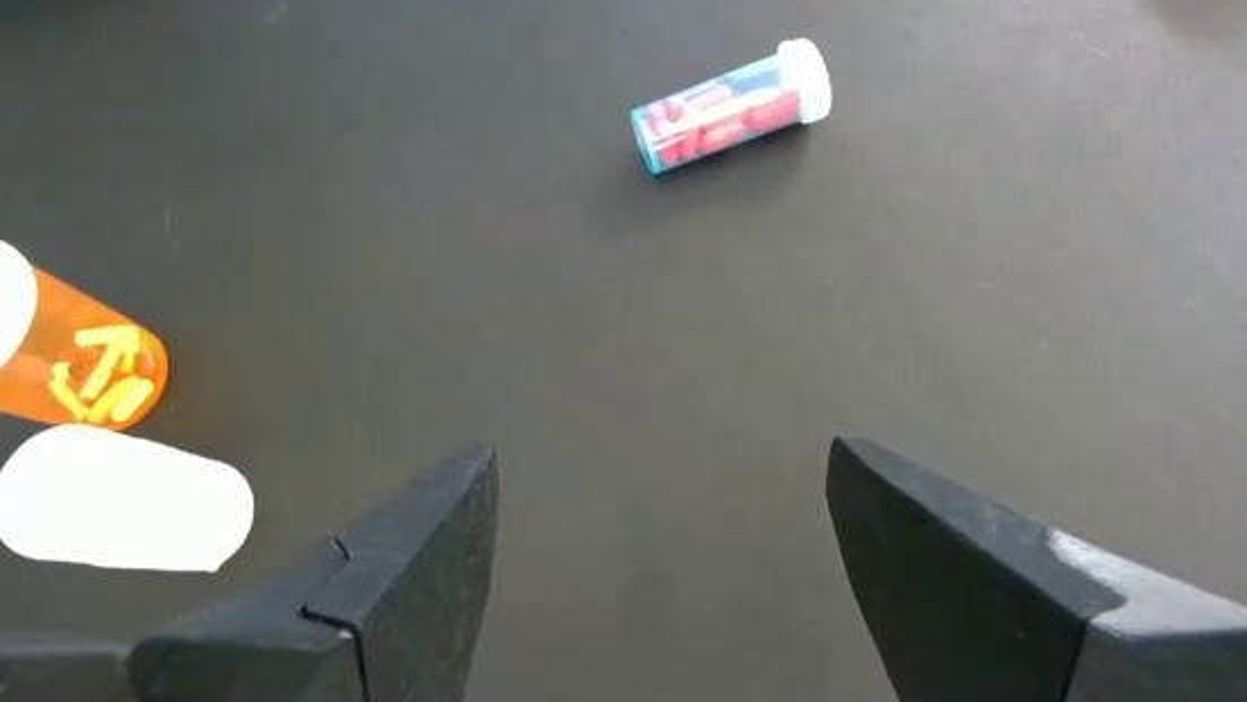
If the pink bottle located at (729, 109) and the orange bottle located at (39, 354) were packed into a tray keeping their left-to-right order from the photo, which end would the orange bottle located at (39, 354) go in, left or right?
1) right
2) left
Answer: 2) left
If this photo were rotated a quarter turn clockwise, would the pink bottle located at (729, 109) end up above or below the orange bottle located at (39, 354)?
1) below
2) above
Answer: 1) below
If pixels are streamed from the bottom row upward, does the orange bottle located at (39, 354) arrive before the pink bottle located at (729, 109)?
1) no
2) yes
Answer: 2) yes
